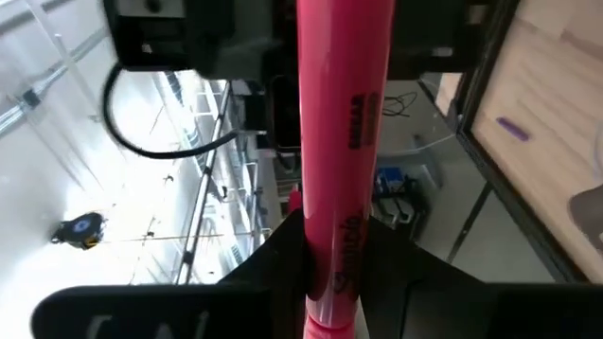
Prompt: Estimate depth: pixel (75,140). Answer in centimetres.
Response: About 301.9 cm.

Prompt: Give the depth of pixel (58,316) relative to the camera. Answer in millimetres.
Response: Pixel (58,316) sits about 36 mm away.

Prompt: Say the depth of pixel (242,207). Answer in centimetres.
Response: It's roughly 523.1 cm from the lens.

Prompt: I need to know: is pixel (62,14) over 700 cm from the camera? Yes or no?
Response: No

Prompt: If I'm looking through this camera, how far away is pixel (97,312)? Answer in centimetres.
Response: About 3.5 cm.

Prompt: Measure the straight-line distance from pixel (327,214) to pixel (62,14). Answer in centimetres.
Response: It comes to 405.1 cm.

